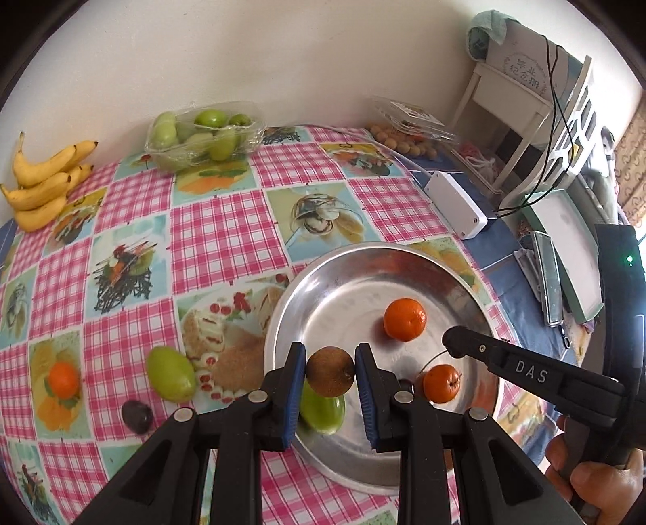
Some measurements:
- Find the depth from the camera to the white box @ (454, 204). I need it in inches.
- 12.8 inches
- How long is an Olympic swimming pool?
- 50 metres
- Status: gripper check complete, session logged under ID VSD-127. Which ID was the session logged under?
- The session was logged under ID VSD-127.
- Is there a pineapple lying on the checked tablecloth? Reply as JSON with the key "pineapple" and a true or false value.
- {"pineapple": false}
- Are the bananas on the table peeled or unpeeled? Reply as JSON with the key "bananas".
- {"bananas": "unpeeled"}
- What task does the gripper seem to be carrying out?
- It seems to be moving a brown, round fruit to or from the metal dish.
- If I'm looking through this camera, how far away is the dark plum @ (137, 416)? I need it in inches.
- 5.1 inches
